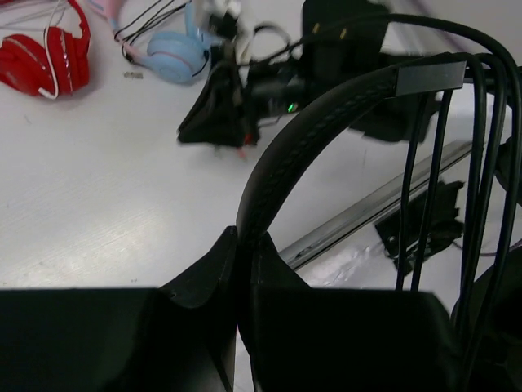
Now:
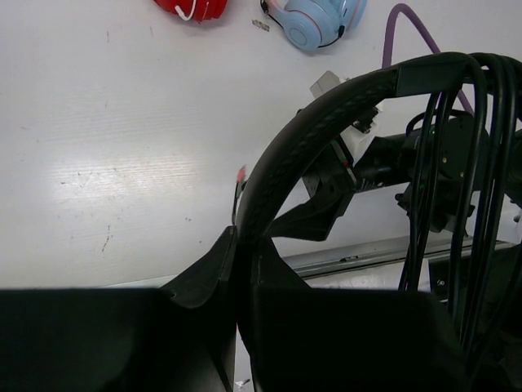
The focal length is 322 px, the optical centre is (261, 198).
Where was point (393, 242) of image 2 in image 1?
[336, 219]
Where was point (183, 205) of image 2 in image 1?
[124, 269]
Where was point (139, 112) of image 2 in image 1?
[44, 200]
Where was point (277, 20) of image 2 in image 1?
[146, 65]
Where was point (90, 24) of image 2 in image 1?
out of view
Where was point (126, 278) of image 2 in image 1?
hidden
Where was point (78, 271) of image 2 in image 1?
hidden
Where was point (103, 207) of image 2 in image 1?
hidden
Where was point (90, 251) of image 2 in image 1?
hidden
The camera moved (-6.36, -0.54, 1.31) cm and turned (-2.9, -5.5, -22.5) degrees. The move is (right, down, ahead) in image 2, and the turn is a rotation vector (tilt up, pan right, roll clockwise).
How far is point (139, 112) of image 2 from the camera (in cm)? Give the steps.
In image 1: (44, 200)
Lens distortion: small
With the camera's turn undone = (44, 200) rotated by (2.9, 5.5, 22.5) degrees = (102, 111)
Shift in x = 102 − 139 = -37 px
Pixels from centre = 102 − 261 = -159 px
Depth = (focal length × move right − pixels from centre × move ahead) ÷ shift = (322 × (-6.36) − (-159) × 1.31) ÷ (-37) = (-2047.92 − (-208.29)) ÷ (-37) = -1839.63 ÷ (-37) = 49.7 cm
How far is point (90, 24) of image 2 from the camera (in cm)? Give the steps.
In image 1: out of view, so can't triangulate
Depth by eye ≈ 47.2 cm
